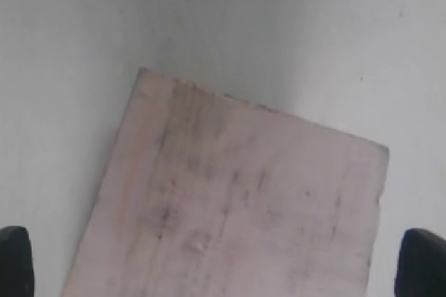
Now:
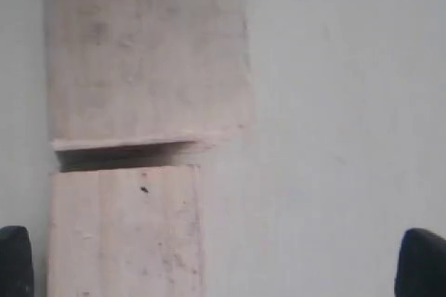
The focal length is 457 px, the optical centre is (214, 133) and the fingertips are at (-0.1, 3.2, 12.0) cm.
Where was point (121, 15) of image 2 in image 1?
[203, 203]
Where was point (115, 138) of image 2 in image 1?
out of view
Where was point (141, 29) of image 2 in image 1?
[223, 231]
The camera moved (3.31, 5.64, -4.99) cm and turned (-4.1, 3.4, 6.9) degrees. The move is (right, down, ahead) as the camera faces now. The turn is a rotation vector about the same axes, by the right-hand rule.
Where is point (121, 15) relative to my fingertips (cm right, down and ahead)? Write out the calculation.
Same point in image 1: (203, 203)
Lens distortion: small
Corrected for the turn = (203, 203) rotated by (4.1, -3.4, -6.9) degrees = (183, 172)
Shift in y = 172 - 15 = 157 px
Pixels from centre = 172 - 133 = 39 px
Depth = (focal length * move down - pixels from centre * move ahead) / shift = (457 * 5.64 - 39 * (-4.99)) / 157 = (2577.48 - (-194.61)) / 157 = 2772.09 / 157 = 17.7 cm
Right of the camera = (x - centre x) * depth / focal length = (121 - 214) * 17.7 / 457 = -3.6 cm
Down from the camera = (y - centre y) * depth / focal length = (15 - 133) * 17.7 / 457 = -4.6 cm
From the fingertips = (right, down, depth) - fingertips = (-3.6, -4.6, 17.7) - (-0.1, 3.2, 12.0) = (-3.5, -7.8, 5.7) cm
Between the fingers? no
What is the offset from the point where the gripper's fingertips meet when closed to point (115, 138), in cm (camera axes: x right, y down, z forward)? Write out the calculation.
Same point in image 1: out of view, so can't triangulate
Estimated depth ≈ 16.8 cm
Right of the camera = (x - centre x) * depth / focal length = (115 - 214) * 16.8 / 457 = -3.6 cm
Down from the camera = (y - centre y) * depth / focal length = (138 - 133) * 16.8 / 457 = 0.2 cm
From the fingertips = (right, down, depth) - fingertips = (-3.6, 0.2, 16.8) - (-0.1, 3.2, 12.0) = (-3.5, -3.0, 4.8) cm
Between the fingers? no
